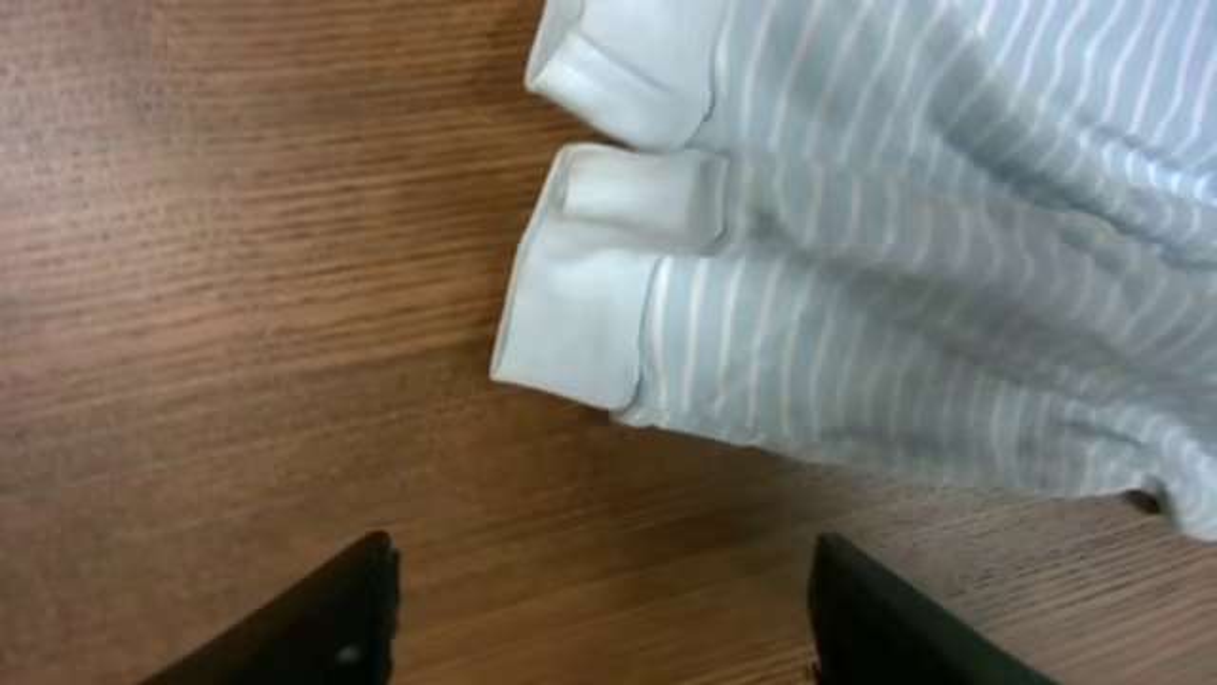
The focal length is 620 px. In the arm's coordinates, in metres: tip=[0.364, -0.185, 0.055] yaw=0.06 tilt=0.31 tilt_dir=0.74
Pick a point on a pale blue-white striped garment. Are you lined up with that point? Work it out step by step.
Pale blue-white striped garment: at (923, 307)
Where the gripper would land: (542, 408)
Offset right in the picture: about 0.108 m
Offset up in the picture: about 0.023 m
Picture right, in the arm's axes = (cos(yaw), sin(yaw)) = (cos(0.06), sin(0.06)) = (0.998, 0.060)
Picture up, in the arm's axes = (-sin(yaw), cos(yaw)) = (-0.060, 0.998)
Move = offset right * picture right + offset up * picture up = 0.108 * (0.998, 0.060) + 0.023 * (-0.060, 0.998) = (0.106, 0.029) m
Target = tip + move = (0.364, -0.185) + (0.106, 0.029) = (0.470, -0.156) m
Length of the move = sqrt(0.106^2 + 0.029^2) = 0.110 m
Lined up (within 0.02 m)? 0.110 >= 0.02, so no
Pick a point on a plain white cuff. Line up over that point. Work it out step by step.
Plain white cuff: at (632, 206)
Where the gripper would land: (542, 408)
Offset right in the picture: about 0.020 m
Offset up in the picture: about 0.051 m
Picture right, in the arm's axes = (cos(yaw), sin(yaw)) = (cos(0.06), sin(0.06)) = (0.998, 0.060)
Picture up, in the arm's axes = (-sin(yaw), cos(yaw)) = (-0.060, 0.998)
Move = offset right * picture right + offset up * picture up = 0.020 * (0.998, 0.060) + 0.051 * (-0.060, 0.998) = (0.017, 0.052) m
Target = tip + move = (0.364, -0.185) + (0.017, 0.052) = (0.381, -0.133) m
Length of the move = sqrt(0.017^2 + 0.052^2) = 0.055 m
Lined up already (within 0.02 m)? 0.055 >= 0.02, so no
